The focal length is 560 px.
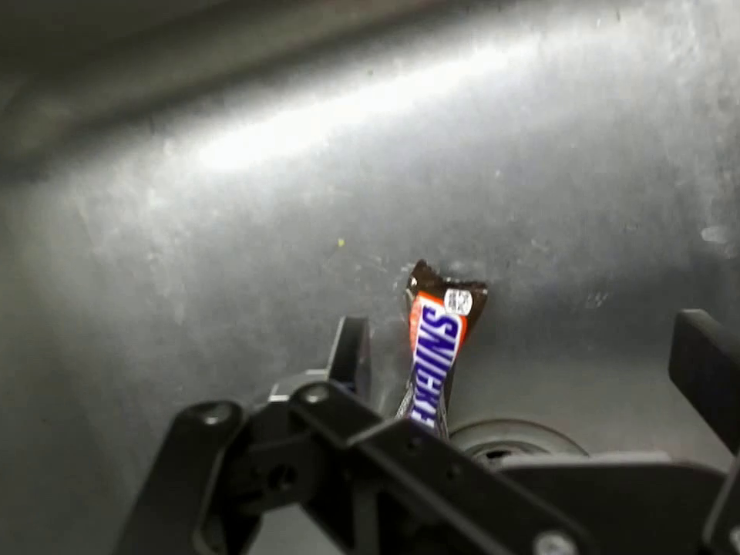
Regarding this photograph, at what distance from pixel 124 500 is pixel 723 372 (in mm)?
298

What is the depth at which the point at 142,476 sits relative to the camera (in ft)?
1.02

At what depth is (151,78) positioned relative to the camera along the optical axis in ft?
0.89

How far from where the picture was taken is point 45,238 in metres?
0.29

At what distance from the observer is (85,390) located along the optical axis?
0.30 metres

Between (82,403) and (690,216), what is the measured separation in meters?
0.32

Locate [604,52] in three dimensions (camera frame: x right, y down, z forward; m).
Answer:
(0.107, -0.103, 0.248)

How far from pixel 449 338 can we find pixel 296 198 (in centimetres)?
10.1

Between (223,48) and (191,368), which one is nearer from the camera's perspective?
(223,48)

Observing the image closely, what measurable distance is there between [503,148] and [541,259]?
0.186ft

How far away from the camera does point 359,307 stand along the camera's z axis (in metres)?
0.28

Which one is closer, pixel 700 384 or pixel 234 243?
pixel 700 384

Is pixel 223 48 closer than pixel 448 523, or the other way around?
pixel 448 523

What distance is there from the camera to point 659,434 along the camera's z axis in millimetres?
277

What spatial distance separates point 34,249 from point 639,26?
0.992 ft

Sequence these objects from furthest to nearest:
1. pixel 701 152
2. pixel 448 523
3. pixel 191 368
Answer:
pixel 191 368
pixel 701 152
pixel 448 523

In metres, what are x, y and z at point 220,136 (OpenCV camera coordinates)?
(-0.072, -0.068, 0.277)

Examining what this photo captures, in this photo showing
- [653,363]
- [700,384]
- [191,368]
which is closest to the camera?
[700,384]

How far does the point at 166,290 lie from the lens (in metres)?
0.29

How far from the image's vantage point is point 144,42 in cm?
25.7

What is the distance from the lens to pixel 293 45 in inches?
10.38

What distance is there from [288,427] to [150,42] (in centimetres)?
21.3

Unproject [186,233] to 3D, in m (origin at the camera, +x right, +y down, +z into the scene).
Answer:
(-0.090, -0.022, 0.288)
